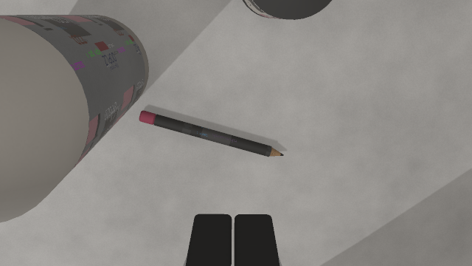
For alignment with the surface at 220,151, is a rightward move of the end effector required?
Nope
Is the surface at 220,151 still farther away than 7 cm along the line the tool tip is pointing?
Yep
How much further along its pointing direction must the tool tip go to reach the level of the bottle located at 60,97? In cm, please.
1.8 cm
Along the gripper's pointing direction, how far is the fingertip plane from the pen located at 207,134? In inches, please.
6.5 in
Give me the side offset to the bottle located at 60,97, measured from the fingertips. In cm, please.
5.5 cm to the left
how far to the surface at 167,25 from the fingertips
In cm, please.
18.6 cm
